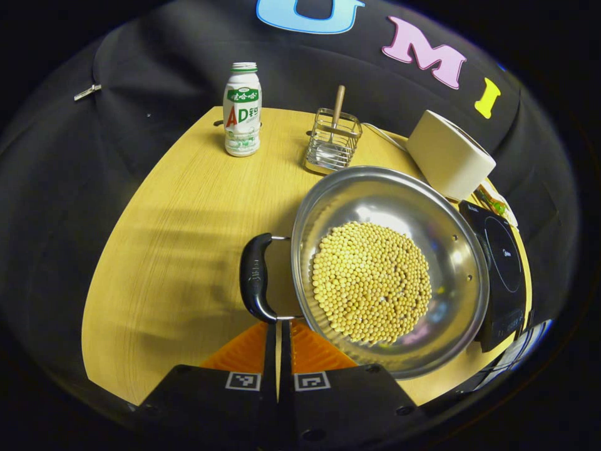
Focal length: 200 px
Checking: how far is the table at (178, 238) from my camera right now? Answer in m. ~0.209 m.
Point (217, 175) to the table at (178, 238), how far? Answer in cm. ~13.3 cm.
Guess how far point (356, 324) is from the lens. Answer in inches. ~7.2 in.
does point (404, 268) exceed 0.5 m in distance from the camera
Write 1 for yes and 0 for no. 0
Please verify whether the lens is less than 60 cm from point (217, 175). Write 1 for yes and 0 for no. 1
